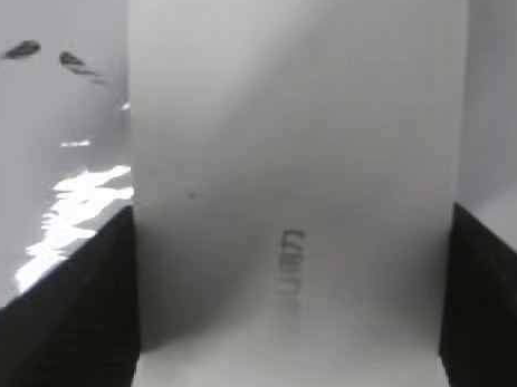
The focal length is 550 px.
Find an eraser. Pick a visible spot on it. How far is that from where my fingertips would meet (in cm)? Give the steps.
Where the fingertips would meet: pixel (288, 240), depth ≈ 12.1 cm
Eraser: pixel (297, 135), depth ≈ 10.2 cm
Forward = object depth - fingertip depth = 10.2 - 12.1 = -1.9 cm
Right of the fingertips ≈ 0.2 cm
Down from the fingertips ≈ -2.4 cm
Distance = √(forward² + right² + down²) = √((-1.9)² + 0.2² + (-2.4)²) = 3.1 cm
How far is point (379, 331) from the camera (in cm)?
10.7
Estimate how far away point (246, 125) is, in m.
0.10
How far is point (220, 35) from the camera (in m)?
0.10
